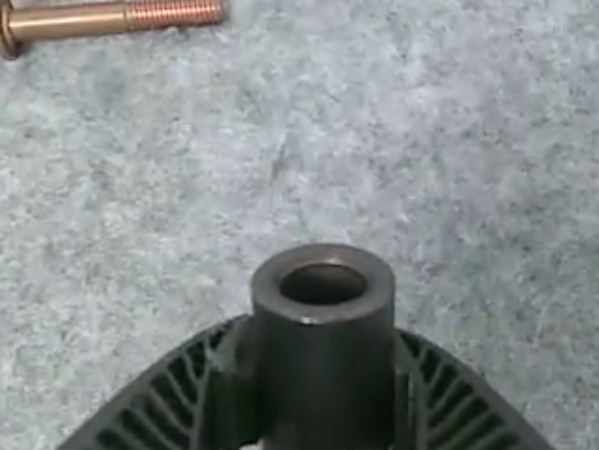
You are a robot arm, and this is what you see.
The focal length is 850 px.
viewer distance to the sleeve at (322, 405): 0.12 m
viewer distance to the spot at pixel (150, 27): 0.27 m
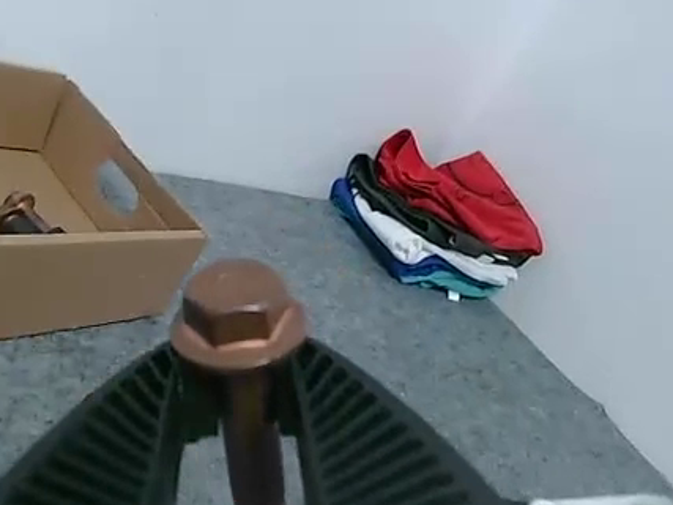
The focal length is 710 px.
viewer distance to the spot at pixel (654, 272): 0.69 m
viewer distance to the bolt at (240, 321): 0.11 m
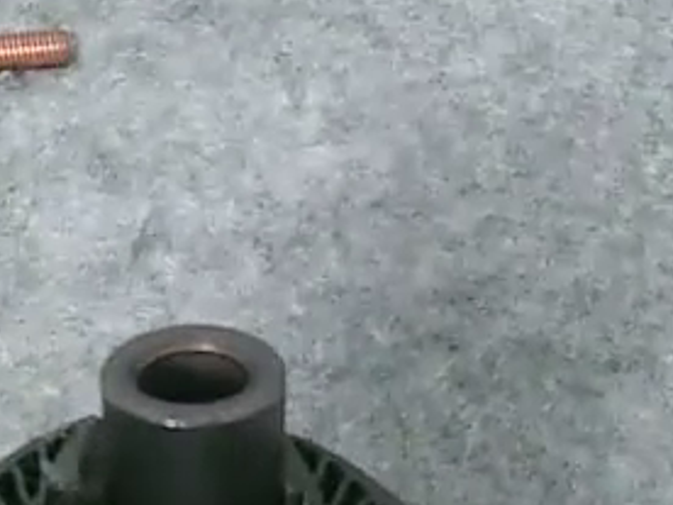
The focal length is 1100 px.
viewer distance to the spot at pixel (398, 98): 0.28 m
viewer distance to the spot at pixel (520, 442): 0.24 m
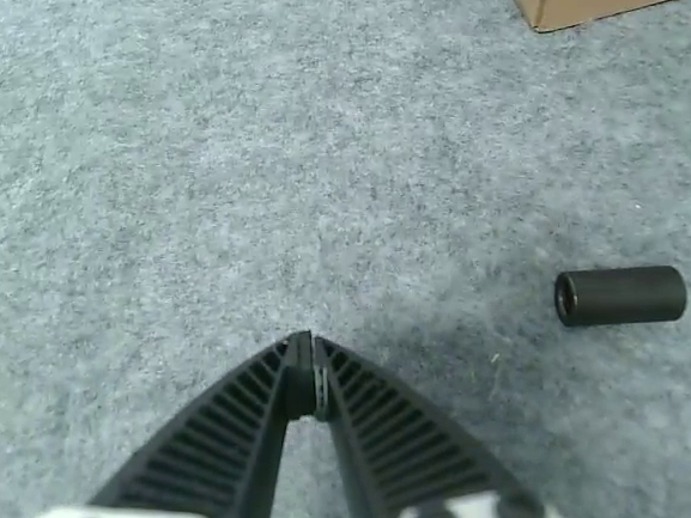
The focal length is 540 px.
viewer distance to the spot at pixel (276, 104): 0.24 m
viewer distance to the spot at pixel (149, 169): 0.23 m
